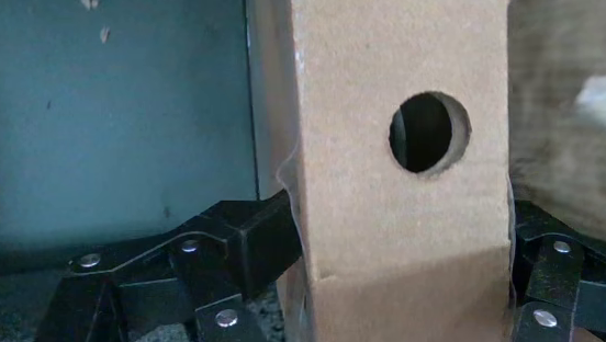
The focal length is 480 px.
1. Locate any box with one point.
(392, 37)
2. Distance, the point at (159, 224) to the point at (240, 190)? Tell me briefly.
Estimated: 2.1 inches.
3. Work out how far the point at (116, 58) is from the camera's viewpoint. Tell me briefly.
11.3 inches.
